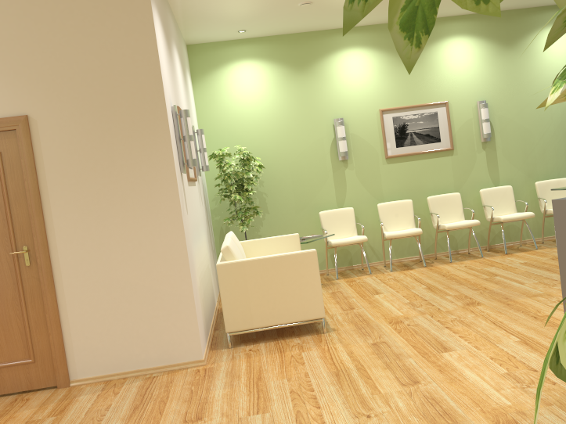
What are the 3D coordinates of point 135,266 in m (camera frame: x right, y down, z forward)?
(-1.15, 0.43, 5.51)

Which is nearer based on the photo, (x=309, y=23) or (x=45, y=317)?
(x=45, y=317)

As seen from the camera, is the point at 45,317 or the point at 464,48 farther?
the point at 464,48

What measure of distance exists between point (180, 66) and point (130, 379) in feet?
12.1

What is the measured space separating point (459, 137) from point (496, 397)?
21.0 ft

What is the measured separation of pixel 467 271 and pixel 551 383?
4339mm

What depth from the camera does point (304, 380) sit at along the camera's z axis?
15.6 ft

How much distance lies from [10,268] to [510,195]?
677 centimetres

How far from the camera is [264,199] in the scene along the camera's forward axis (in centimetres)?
964

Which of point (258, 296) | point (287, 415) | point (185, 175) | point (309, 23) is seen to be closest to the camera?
point (287, 415)

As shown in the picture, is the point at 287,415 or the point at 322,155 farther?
the point at 322,155

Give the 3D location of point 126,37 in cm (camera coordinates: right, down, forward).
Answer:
(-120, -134, 544)

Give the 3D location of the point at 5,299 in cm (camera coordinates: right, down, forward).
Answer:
(-212, 67, 547)

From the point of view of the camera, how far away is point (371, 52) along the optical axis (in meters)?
9.64

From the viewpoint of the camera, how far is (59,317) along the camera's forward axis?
18.0 feet

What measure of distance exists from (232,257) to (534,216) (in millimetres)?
4885

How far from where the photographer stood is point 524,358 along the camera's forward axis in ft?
14.7

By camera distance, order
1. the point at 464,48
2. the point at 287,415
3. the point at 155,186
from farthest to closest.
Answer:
the point at 464,48
the point at 155,186
the point at 287,415

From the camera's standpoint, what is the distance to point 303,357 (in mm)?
5341

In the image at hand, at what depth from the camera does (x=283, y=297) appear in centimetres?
601

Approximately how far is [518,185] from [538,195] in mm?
347

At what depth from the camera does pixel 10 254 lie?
5.46 m

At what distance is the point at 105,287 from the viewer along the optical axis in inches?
217
